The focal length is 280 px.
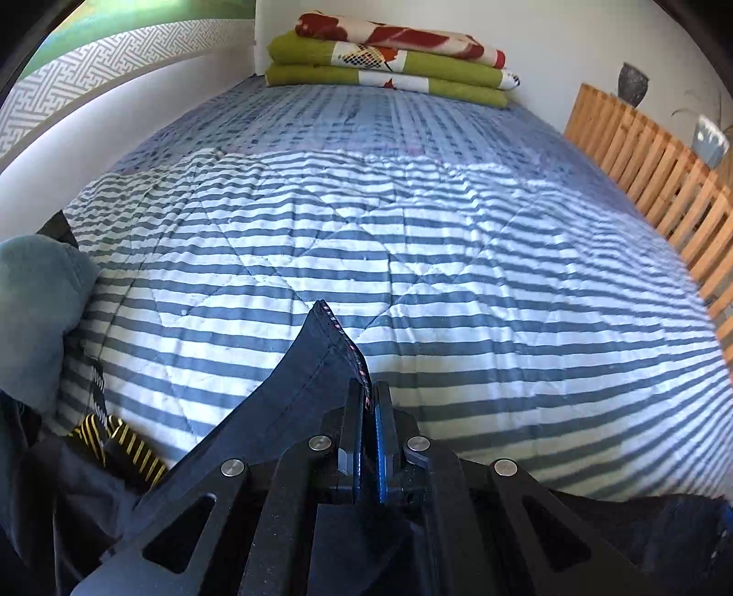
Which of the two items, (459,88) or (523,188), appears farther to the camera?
(459,88)

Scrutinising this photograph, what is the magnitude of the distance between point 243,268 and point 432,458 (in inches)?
8.02

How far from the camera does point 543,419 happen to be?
6.01 inches

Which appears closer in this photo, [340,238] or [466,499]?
[466,499]

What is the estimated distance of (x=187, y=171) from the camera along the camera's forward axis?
1.082 ft

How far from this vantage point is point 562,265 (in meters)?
0.240

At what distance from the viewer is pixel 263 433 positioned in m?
0.145

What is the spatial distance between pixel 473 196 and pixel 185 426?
352 millimetres

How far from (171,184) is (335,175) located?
25.2 cm

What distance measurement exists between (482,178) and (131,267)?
0.436 meters

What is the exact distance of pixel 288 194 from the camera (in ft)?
0.915

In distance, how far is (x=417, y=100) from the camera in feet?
2.146

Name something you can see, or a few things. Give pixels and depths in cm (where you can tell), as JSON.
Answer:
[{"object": "blue-and-white striped quilt", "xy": [412, 239], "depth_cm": 24.2}, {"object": "pants", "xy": [316, 362]}, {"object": "grey-blue garment", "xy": [37, 312]}]

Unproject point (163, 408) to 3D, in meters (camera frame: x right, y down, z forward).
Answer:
(-0.137, 0.065, 0.145)

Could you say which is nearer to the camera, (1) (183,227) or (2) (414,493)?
(2) (414,493)

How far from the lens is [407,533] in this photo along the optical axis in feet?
0.341

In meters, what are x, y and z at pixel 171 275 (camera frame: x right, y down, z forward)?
(-0.177, -0.033, 0.209)

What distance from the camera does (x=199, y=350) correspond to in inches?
6.73
